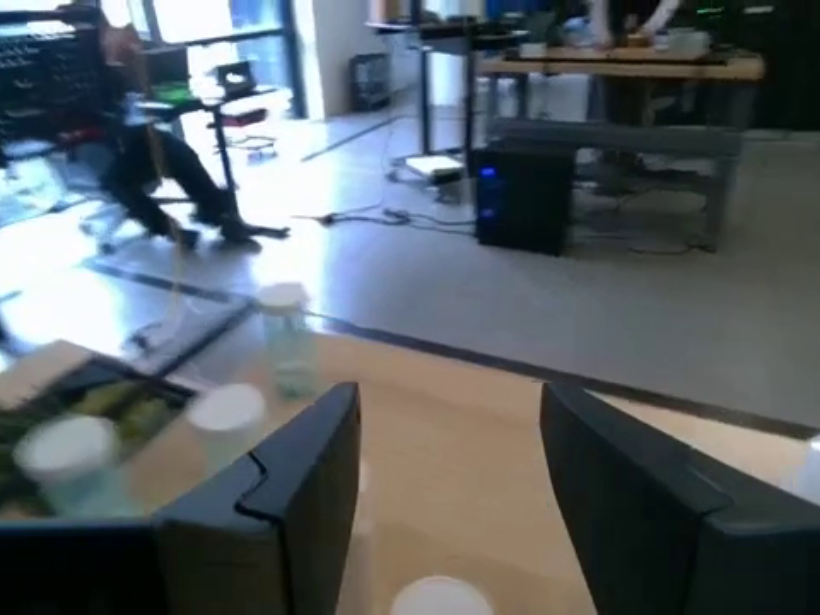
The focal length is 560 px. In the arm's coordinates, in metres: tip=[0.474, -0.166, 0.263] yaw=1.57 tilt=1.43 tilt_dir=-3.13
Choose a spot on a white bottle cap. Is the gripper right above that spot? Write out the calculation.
White bottle cap: pixel (72, 445)
Going straight down, the gripper lands at: (467, 591)
Offset right in the picture ≈ -0.132 m
Offset up in the picture ≈ 0.057 m
Picture right, in the arm's axes = (cos(yaw), sin(yaw)) = (cos(1.57), sin(1.57)) = (0.001, 1.000)
Picture up, in the arm's axes = (-sin(yaw), cos(yaw)) = (-1.000, 0.001)
Move = offset right × picture right + offset up × picture up = -0.132 × (0.001, 1.000) + 0.057 × (-1.000, 0.001) = (-0.057, -0.132) m
New position = tip + move = (0.474, -0.166) + (-0.057, -0.132) = (0.417, -0.298) m
Length of the move = √((-0.057)² + (-0.132)²) = 0.144 m
Lined up (within 0.02 m)? 0.144 ≥ 0.02, so no
